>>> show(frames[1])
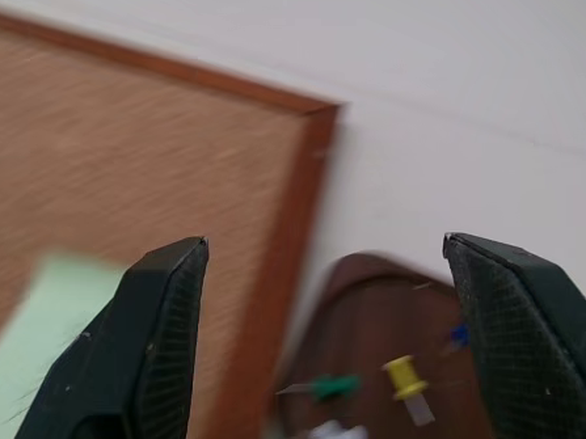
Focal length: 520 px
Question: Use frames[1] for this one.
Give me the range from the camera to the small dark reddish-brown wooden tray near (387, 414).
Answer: Its depth is about 0.169 metres.

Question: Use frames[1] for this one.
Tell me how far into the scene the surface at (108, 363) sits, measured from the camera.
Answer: The depth is 0.063 metres.

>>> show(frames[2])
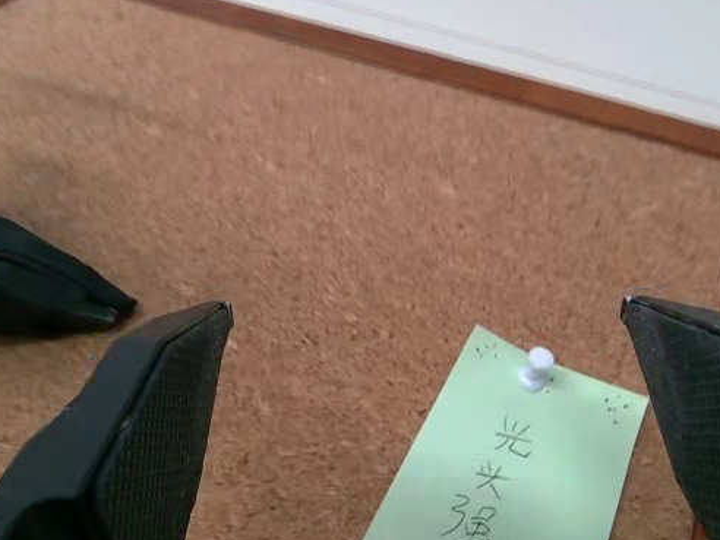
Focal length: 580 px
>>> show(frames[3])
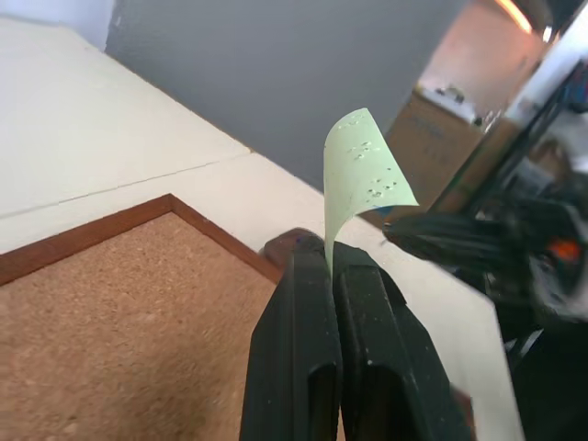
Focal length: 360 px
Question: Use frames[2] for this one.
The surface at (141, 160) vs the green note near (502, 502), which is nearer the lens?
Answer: The green note near (502, 502), it seems.

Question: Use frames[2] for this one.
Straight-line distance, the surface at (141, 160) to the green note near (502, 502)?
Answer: They're about 0.175 metres apart.

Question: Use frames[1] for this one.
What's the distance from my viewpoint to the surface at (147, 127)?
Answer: Looks like 0.234 metres.

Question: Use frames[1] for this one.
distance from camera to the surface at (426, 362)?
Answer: Its depth is about 0.184 metres.

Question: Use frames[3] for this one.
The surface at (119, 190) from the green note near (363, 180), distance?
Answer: They're about 0.271 metres apart.

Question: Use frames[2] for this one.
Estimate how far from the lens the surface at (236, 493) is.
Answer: That's 0.142 metres.

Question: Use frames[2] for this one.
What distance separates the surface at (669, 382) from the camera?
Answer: It's 0.086 metres away.

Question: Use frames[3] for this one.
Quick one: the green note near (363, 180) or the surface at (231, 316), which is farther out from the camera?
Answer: The surface at (231, 316), it's more distant.

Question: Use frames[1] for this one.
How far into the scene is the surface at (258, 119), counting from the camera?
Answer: It's 0.251 metres away.

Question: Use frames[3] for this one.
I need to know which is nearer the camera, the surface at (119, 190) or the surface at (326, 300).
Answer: The surface at (326, 300), I think.

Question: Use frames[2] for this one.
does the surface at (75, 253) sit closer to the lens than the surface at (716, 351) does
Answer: No

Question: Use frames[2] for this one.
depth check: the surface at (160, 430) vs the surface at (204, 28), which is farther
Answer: The surface at (204, 28), it's more distant.

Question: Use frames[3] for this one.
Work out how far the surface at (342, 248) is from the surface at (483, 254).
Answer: I get 0.168 metres.

